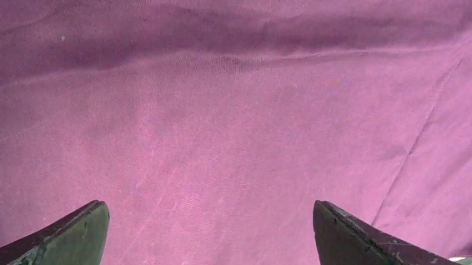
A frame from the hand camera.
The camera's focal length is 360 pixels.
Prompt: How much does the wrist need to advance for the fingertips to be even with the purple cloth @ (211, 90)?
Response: 7.2 cm

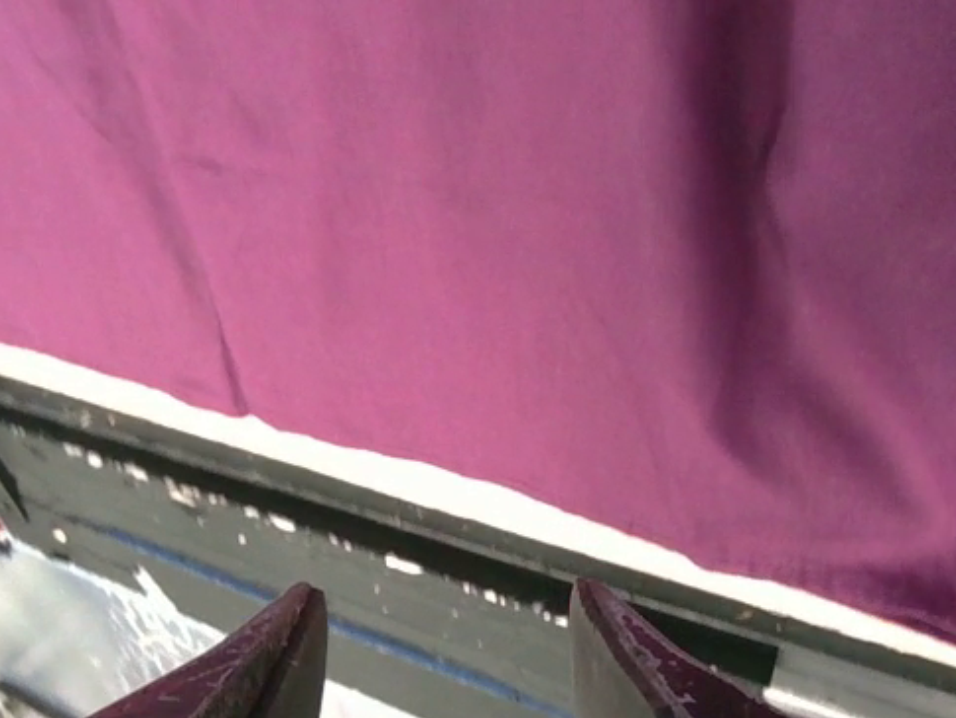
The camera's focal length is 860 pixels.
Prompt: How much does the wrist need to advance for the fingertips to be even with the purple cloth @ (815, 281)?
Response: 6.7 cm

